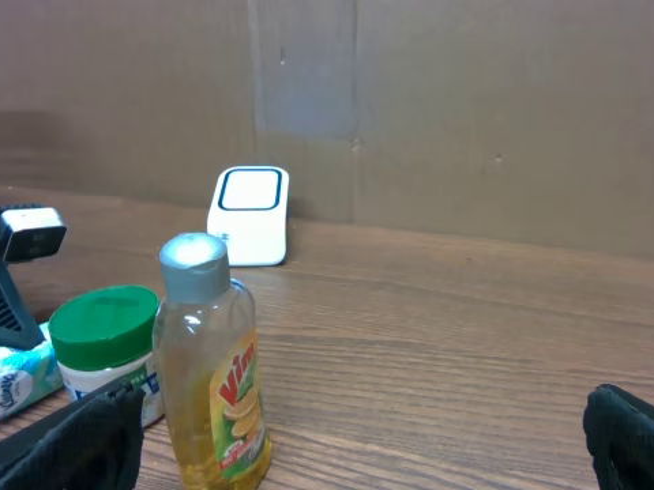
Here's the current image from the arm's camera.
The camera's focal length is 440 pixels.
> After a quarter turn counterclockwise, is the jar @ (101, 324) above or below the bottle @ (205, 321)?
below
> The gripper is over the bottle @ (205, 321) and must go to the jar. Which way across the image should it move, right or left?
left
